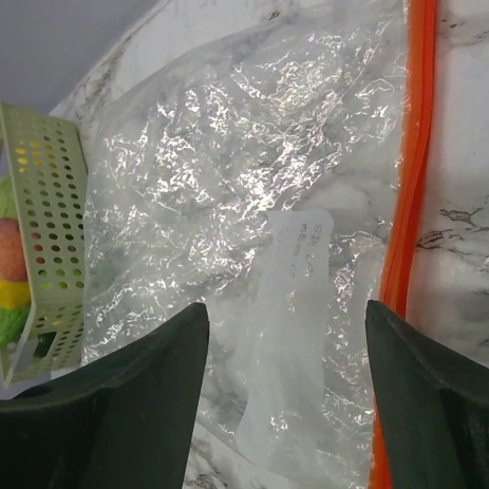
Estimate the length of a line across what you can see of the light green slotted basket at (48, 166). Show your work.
True size ≈ 32.4 cm
Edges: (30, 377), (36, 112)
Size in the image = √((36 − 30)² + (377 − 112)²) = 265 px
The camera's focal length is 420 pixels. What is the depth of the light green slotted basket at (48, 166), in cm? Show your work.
Distance from the camera = focal length × true size ÷ size in the image = 420 × 32.4 ÷ 265 = 51.4 cm
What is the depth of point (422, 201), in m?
0.18
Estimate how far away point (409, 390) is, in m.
0.09
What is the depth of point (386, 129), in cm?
19.8
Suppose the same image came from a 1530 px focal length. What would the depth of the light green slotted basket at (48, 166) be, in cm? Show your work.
Distance from the camera = focal length × true size ÷ size in the image = 1530 × 32.4 ÷ 265 = 187.1 cm
